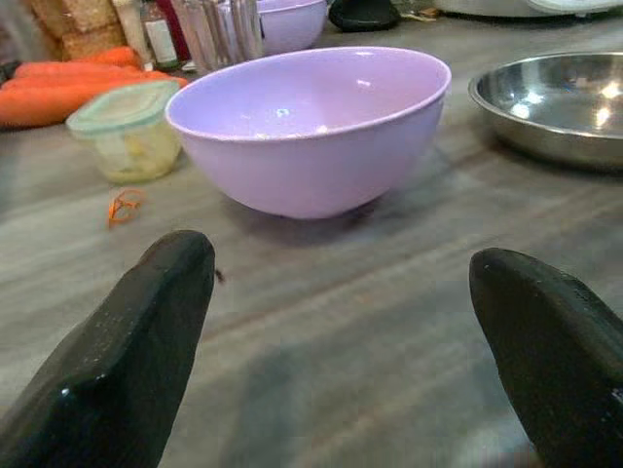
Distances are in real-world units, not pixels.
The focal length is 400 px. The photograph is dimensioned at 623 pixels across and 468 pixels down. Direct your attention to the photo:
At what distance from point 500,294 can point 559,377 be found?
2.3 cm

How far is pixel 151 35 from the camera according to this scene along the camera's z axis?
19.93 inches

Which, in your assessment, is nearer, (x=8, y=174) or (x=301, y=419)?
(x=301, y=419)

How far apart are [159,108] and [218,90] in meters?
0.055

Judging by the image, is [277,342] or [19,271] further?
[19,271]

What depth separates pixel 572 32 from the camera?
43.1 centimetres

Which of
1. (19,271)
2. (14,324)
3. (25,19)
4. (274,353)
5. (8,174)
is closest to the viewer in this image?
(274,353)

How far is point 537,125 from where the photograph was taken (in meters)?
0.197

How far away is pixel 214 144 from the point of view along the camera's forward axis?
0.153 metres

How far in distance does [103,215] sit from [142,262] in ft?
0.614

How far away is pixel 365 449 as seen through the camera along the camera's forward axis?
111mm

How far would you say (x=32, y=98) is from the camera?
38.5cm

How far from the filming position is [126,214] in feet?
0.780

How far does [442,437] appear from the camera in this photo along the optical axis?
0.111 m

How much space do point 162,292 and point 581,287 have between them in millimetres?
77

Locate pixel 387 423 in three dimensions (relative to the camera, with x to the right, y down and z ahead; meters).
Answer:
(0.021, 0.056, 0.116)

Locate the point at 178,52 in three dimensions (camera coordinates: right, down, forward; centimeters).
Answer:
(-18.2, -24.0, 51.9)
